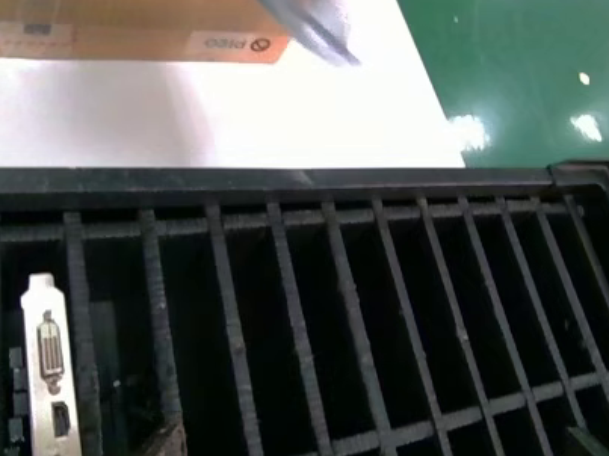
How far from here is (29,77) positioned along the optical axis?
480mm

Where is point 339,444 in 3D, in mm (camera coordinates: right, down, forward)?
(20, 122, 339)

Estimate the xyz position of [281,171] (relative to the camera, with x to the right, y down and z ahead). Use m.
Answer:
(-0.014, -0.035, 0.364)

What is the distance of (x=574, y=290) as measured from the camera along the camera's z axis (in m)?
0.460

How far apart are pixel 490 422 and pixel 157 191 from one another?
0.255 metres

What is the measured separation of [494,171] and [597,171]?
115mm

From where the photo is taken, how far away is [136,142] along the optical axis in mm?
497

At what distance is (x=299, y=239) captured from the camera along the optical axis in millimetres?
396

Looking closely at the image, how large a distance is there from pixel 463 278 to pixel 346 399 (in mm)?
136

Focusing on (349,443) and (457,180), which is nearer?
(349,443)

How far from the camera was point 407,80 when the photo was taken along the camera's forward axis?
25.96 inches

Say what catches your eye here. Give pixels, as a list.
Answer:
- bracket (46, 382)

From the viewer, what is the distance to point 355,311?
37.7 centimetres

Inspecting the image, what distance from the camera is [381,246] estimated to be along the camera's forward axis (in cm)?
40.6

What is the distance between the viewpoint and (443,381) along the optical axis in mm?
410

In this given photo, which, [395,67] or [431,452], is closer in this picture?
[431,452]

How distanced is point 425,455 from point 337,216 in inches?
6.27

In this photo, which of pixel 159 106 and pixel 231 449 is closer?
pixel 231 449
